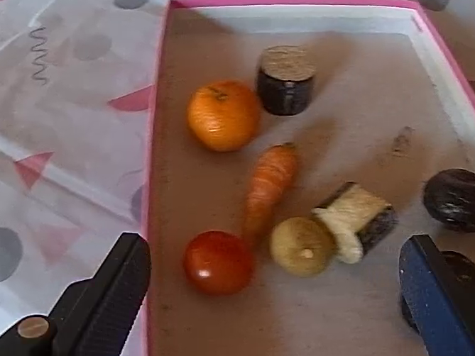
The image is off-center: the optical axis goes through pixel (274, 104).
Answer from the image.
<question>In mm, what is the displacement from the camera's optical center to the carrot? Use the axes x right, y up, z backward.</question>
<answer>(1, -24, -215)</answer>
